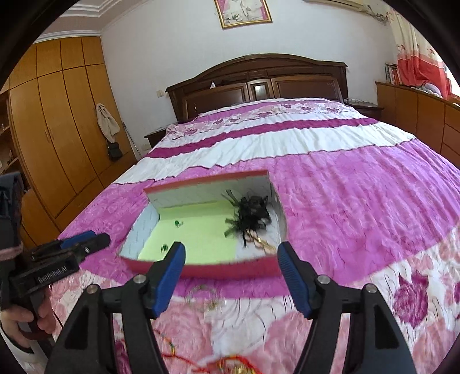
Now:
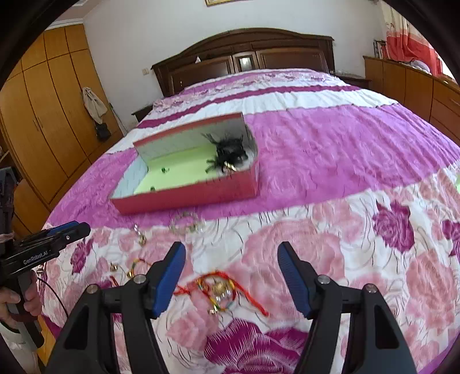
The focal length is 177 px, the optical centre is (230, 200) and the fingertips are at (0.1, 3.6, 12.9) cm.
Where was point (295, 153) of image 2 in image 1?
[324, 220]
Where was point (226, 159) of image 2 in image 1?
[249, 226]
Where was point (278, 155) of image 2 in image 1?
[304, 220]
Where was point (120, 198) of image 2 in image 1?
[130, 258]
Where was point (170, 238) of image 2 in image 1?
[186, 312]
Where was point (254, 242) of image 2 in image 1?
[276, 329]
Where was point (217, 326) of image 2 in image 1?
out of view
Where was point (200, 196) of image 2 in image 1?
[221, 273]
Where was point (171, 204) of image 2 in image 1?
[187, 274]
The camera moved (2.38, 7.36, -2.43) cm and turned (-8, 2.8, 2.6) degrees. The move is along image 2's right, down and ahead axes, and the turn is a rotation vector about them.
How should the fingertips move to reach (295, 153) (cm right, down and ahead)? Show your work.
Same point in image 1: (324, 220)
Lens distortion: too large to triangulate
Depth by eye ~ 30.0 cm
Right of the camera ~ 12.0 cm
Down from the camera ~ -8.6 cm
Offset = (right, down, depth) - fingertips = (12.0, -8.6, 30.0) - (0.1, 3.6, 12.9) = (11.9, -12.2, 17.1) cm
Between the fingers? no
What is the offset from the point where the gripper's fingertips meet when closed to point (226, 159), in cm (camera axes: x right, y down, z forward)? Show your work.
Same point in image 1: (249, 226)
Lens distortion: small
Corrected for the turn = (249, 226) rotated by (8, -2.8, -2.6) degrees = (241, 200)
Parallax in y = 200 - 159 = 41 px
Pixels from centre = 200 - 200 = 0 px
Depth = (focal length * move down - pixels from centre * move ahead) / parallax = (177 * 7.36 - 0 * (-2.43)) / 41 = (1302.72 - 0) / 41 = 1302.72 / 41 = 31.8 cm
Right of the camera ~ -0.6 cm
Down from the camera ~ -7.5 cm
Offset = (right, down, depth) - fingertips = (-0.6, -7.5, 31.8) - (0.1, 3.6, 12.9) = (-0.7, -11.1, 18.9) cm
Between the fingers? no
